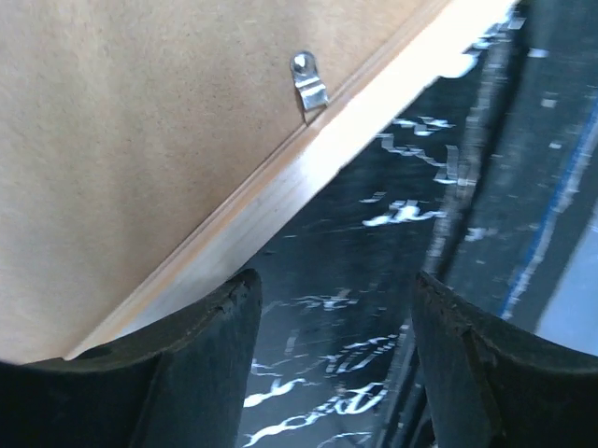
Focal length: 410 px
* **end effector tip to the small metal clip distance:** 6.5 centimetres.
